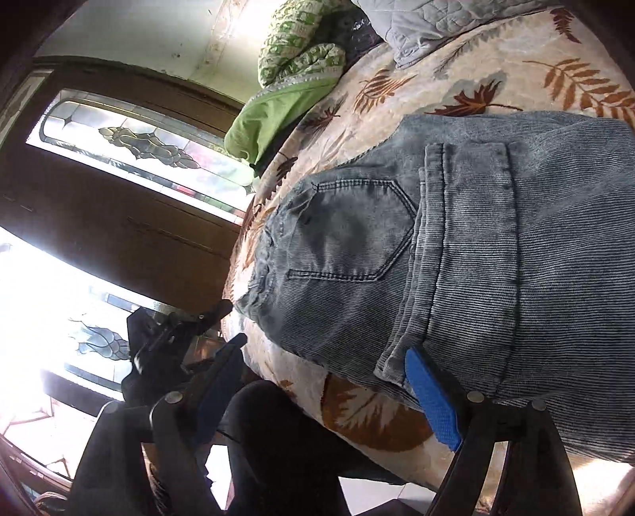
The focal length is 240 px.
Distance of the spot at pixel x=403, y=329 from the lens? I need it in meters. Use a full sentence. The camera sees the spot at pixel x=403, y=329 at a depth of 0.152 m.
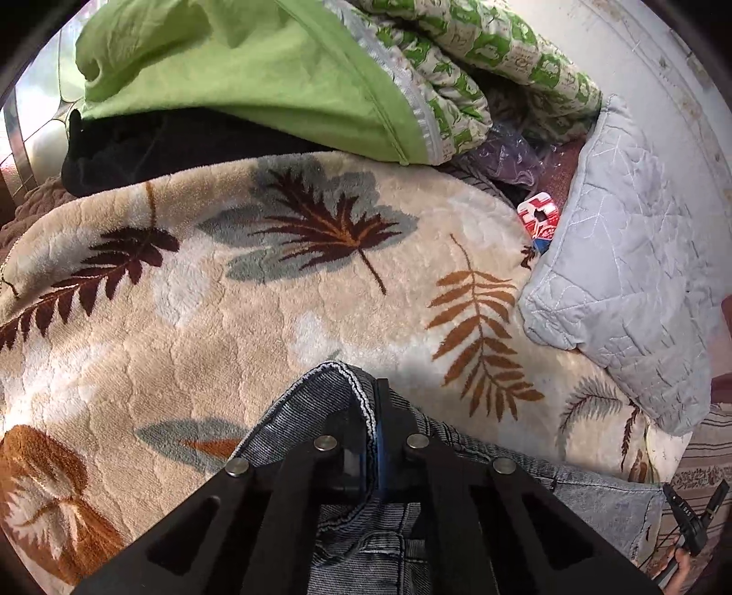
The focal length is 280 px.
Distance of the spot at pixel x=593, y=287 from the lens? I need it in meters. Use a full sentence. The camera sees the spot at pixel x=593, y=287 at a depth of 0.220 m.
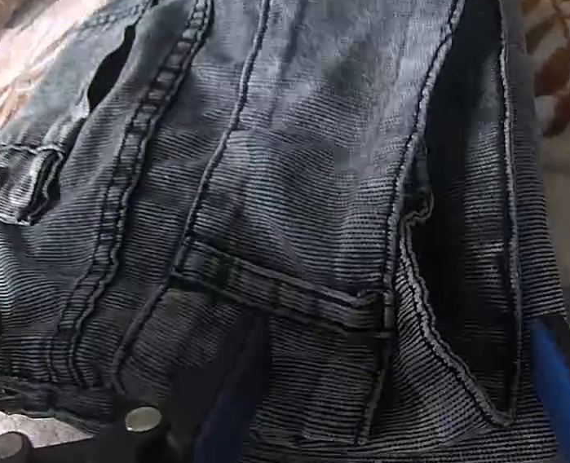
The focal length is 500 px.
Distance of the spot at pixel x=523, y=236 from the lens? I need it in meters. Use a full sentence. The camera sees the spot at pixel x=523, y=236 at a depth of 0.121 m.
